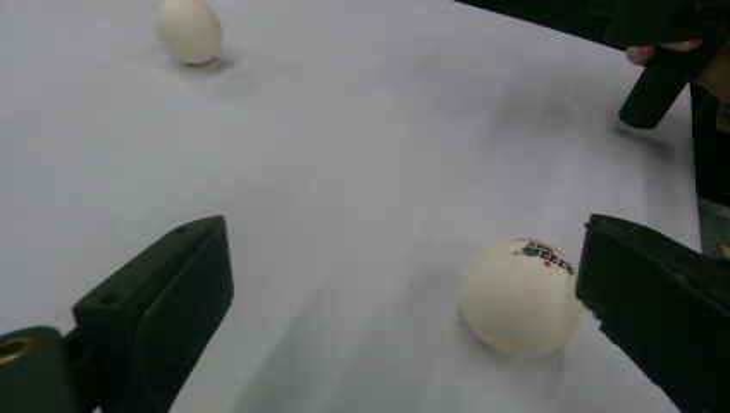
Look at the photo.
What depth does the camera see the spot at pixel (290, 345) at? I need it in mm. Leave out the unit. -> 130
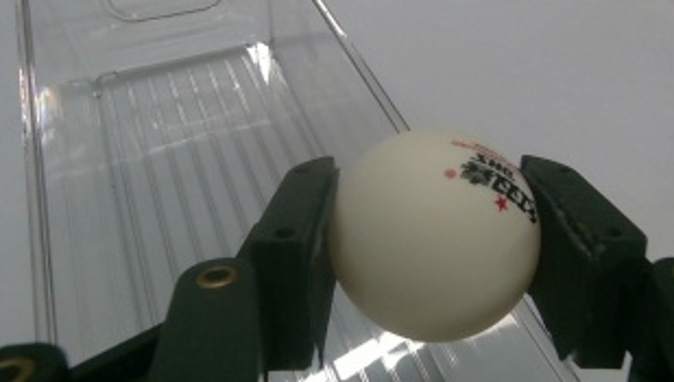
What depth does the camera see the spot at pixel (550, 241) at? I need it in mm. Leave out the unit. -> 78
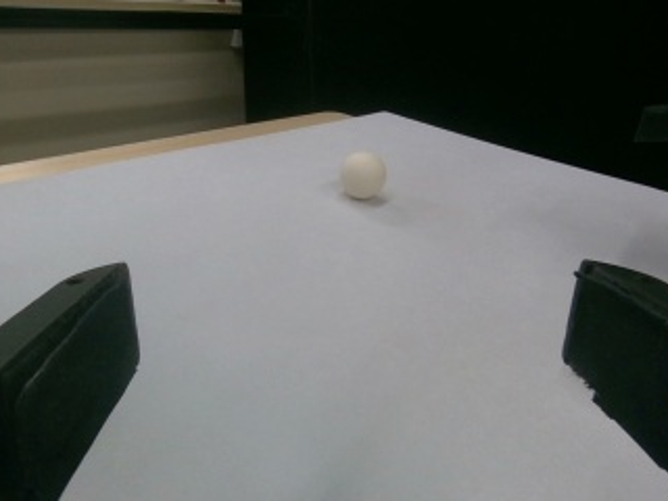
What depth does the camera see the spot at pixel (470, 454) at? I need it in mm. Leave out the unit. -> 188
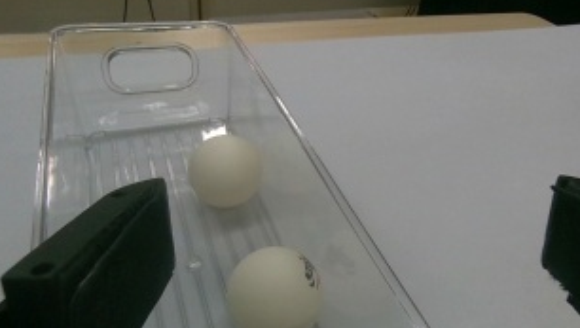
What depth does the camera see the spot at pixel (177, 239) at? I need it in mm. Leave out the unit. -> 222
